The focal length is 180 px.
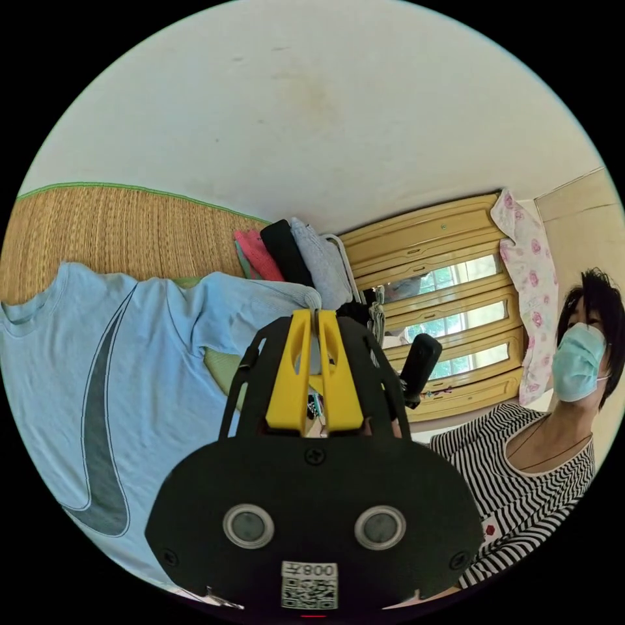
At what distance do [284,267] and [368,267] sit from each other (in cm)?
91.4

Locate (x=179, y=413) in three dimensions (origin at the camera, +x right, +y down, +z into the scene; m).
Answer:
(-0.361, 0.255, 0.374)

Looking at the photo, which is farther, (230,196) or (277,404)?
(230,196)

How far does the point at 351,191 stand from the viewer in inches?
32.08

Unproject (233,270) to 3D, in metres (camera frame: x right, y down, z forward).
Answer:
(-0.322, -0.191, 0.682)

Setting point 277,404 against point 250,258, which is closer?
point 277,404

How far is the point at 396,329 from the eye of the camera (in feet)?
4.711

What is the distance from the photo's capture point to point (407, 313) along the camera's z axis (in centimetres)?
135.6

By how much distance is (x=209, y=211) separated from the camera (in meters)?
0.584

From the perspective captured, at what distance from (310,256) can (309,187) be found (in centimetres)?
36.1

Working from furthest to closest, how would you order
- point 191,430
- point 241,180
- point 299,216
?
point 299,216
point 241,180
point 191,430

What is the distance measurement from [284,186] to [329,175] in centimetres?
19.7

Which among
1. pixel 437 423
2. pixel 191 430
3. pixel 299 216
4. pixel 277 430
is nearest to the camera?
pixel 277 430

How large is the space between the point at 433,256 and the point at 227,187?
4.497ft

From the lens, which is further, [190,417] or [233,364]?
[233,364]

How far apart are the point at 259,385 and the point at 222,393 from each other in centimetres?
55.9

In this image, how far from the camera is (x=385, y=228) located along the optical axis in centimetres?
127.6

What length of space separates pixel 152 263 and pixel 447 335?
1.902 metres

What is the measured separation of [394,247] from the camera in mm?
1276

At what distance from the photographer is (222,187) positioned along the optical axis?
528 millimetres

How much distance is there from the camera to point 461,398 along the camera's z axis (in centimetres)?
134.4

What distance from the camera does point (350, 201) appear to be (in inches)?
36.45

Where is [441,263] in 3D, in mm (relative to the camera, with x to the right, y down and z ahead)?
(960, -409, 1141)
